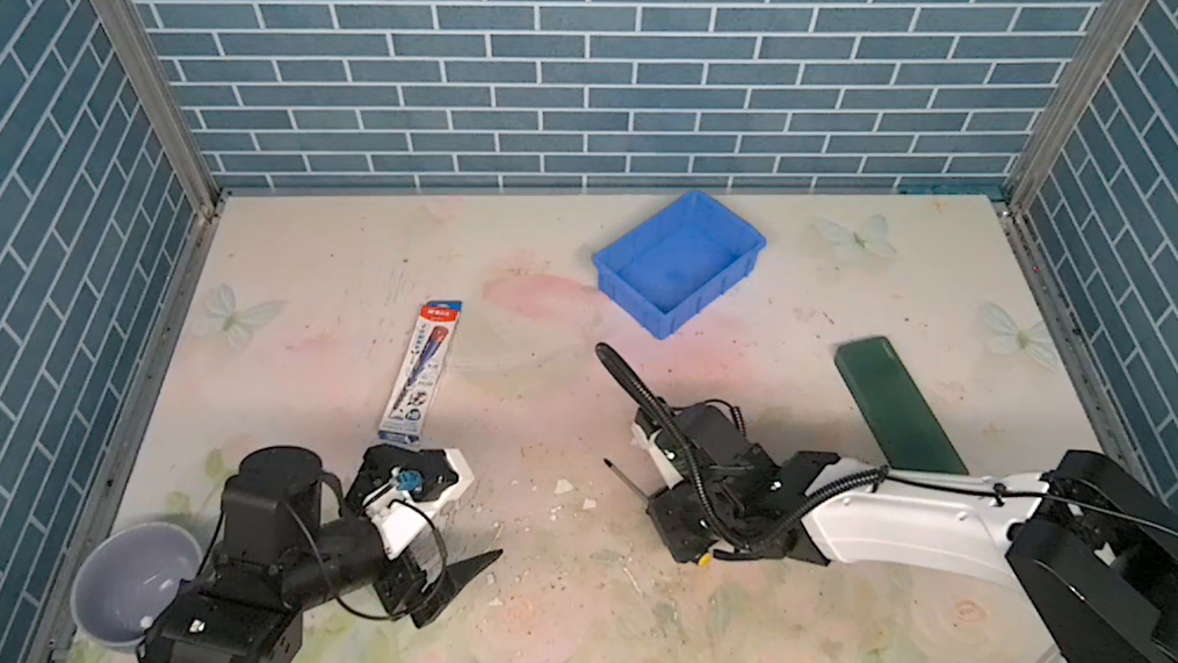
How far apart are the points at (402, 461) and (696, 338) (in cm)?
46.6
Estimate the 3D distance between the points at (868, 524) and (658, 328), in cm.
48.1
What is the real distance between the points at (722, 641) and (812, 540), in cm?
26.4
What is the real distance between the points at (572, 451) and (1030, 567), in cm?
57.1
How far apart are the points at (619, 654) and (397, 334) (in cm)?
46.5
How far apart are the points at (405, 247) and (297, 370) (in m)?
0.23
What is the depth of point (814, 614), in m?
0.86
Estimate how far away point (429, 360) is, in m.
1.04
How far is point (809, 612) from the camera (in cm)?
86.6
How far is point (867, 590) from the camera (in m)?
0.88
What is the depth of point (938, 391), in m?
1.03
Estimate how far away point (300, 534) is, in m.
0.56
